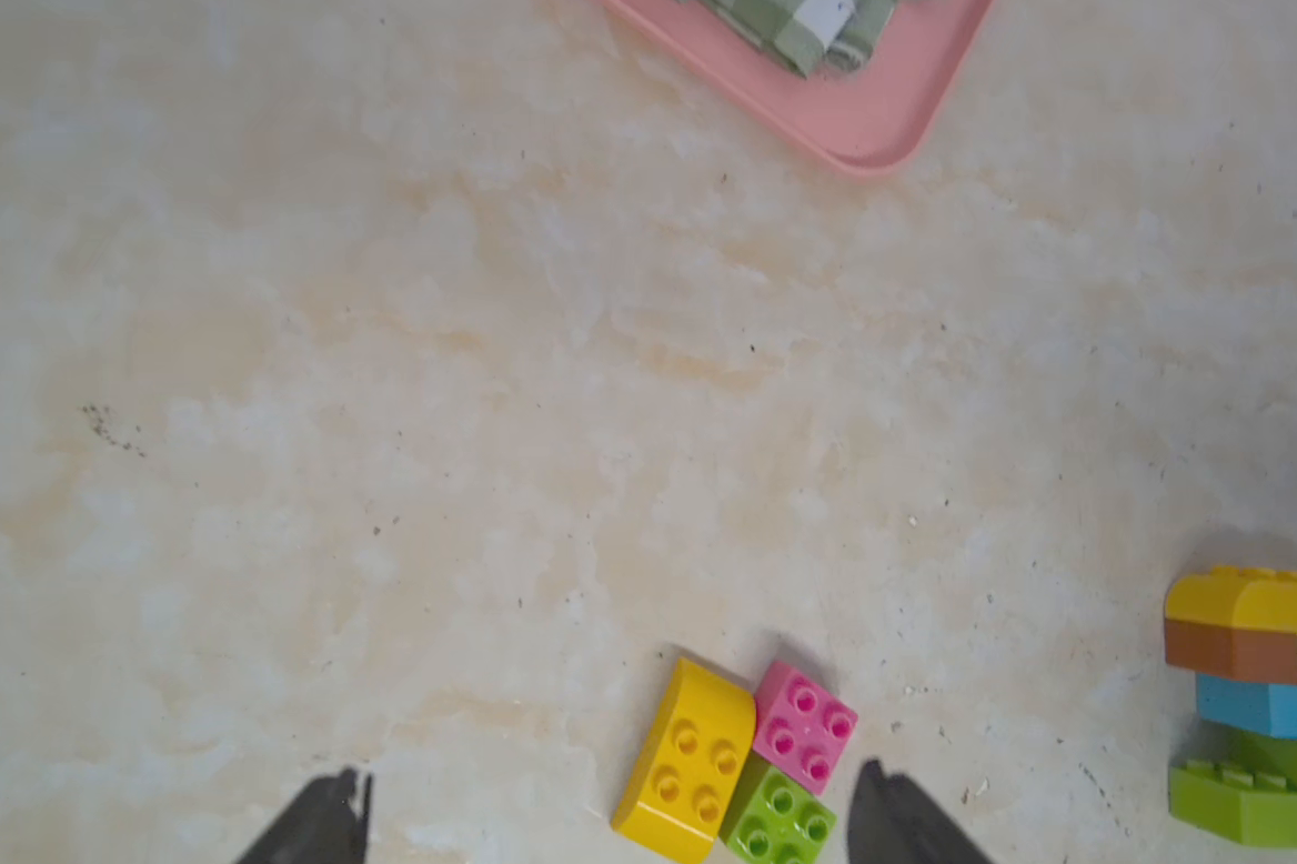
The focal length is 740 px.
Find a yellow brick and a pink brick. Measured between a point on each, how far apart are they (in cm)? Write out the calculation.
Yellow brick: at (693, 755), depth ≈ 26.6 cm
Pink brick: at (804, 722), depth ≈ 27.5 cm
Offset in the image plane ≈ 4.3 cm
Depth offset = 27.5 - 26.6 = 0.9 cm
Total distance = sqrt(offset in the image plane^2 + depth offset^2) = sqrt(4.3^2 + 0.9^2) = 4.4 cm
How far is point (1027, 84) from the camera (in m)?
0.352
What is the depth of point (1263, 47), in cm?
38.1
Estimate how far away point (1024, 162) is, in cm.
34.6
